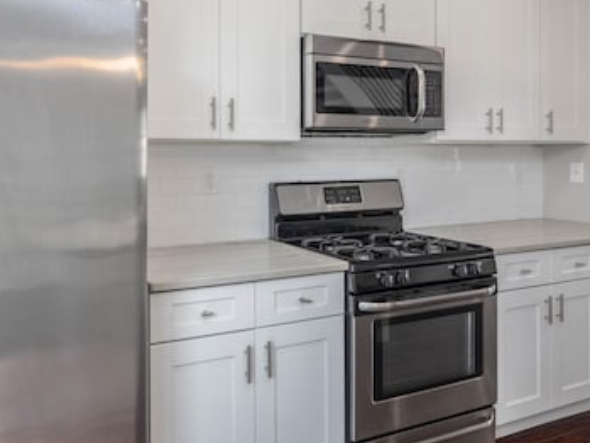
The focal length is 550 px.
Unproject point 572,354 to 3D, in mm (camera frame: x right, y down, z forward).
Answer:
(1355, 645, 3041)

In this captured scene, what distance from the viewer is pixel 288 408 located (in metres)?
2.13

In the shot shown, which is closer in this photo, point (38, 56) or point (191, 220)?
point (38, 56)

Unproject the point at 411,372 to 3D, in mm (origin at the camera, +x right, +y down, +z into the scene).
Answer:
(456, 602, 2384)

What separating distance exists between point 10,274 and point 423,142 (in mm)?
2224

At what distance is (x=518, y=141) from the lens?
3.22 meters

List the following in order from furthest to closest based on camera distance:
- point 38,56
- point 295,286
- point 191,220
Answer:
point 191,220
point 295,286
point 38,56

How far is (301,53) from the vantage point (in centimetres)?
243

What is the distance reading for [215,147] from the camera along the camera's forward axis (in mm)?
2581

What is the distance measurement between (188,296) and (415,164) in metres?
1.77

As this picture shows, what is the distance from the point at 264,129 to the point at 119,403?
127cm

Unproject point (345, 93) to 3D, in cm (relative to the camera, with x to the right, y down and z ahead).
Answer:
(22, -58, 252)

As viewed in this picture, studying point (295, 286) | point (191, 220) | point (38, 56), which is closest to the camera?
point (38, 56)

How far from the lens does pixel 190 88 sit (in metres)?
2.19

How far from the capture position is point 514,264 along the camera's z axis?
2.76 m

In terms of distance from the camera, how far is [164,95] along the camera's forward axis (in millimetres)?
2131

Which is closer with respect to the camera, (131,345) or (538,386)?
(131,345)

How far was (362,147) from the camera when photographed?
2999 millimetres

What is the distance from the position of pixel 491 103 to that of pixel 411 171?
1.77 ft

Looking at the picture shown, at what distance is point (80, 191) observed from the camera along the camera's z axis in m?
1.48

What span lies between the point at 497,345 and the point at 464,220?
0.93 m

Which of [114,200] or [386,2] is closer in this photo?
[114,200]

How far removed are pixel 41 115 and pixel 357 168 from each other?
1.87m
